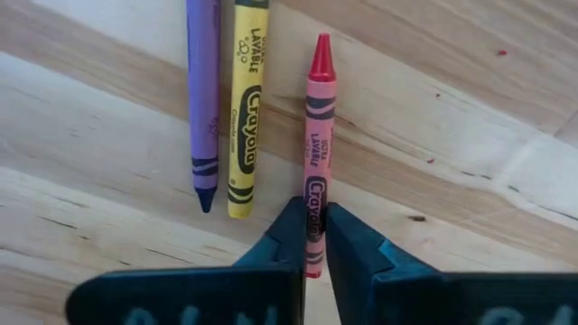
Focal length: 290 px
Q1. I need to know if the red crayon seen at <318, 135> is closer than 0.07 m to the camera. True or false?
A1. false

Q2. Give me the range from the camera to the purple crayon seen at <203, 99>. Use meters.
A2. 0.085 m

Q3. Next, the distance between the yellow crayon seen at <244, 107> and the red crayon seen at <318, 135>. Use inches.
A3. 0.9 in

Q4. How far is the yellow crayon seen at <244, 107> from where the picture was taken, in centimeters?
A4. 8.4 cm

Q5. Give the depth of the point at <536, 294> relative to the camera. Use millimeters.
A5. 37 mm

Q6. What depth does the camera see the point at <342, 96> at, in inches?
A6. 3.5 in

